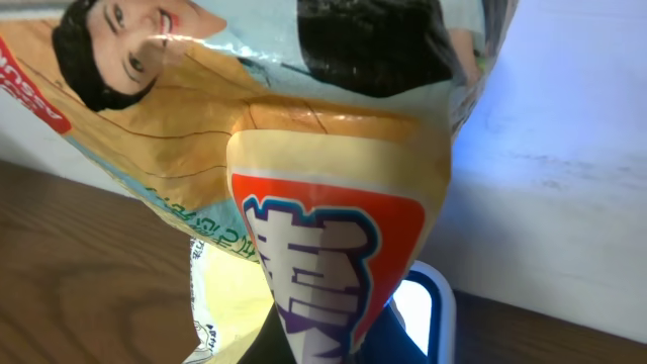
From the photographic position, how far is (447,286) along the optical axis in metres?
0.185

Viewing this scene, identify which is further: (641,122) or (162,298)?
(162,298)

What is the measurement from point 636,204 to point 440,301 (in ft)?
0.383

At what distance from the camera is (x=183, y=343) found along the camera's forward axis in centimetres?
24.8

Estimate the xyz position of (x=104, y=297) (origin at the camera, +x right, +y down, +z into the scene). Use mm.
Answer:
(-184, 100, 277)

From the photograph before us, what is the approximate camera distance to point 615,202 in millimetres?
177

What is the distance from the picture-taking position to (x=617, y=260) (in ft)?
0.660

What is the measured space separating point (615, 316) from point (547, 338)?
4.7 centimetres

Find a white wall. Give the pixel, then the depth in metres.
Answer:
(566, 152), 0.168 metres

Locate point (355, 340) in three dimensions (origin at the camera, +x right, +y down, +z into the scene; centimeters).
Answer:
(0.6, 2.9, 5.8)

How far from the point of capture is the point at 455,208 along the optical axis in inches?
8.66

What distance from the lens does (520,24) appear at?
0.140 m

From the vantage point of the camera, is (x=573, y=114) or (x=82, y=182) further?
(x=82, y=182)

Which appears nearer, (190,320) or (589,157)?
(589,157)

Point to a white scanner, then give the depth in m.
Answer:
(430, 302), 0.180 m

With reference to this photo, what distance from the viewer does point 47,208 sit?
1.162 ft

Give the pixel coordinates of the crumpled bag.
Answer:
(334, 192)

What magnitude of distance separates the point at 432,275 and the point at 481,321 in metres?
0.107

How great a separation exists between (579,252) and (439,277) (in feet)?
0.327

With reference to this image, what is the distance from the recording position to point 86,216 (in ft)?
1.126
